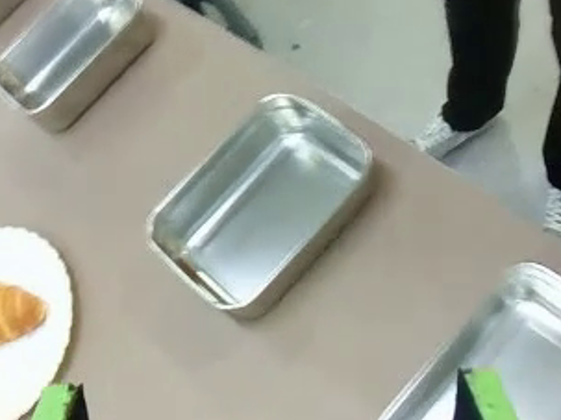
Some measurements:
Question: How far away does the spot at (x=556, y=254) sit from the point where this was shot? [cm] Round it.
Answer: 51 cm

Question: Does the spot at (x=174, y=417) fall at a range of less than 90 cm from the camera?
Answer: yes

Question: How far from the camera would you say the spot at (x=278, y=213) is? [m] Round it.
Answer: 0.60 m

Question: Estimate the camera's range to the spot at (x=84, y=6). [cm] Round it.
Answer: 77 cm

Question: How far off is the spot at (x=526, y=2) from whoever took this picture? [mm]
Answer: 1669 mm

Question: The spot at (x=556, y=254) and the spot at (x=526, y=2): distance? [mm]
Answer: 1379 mm

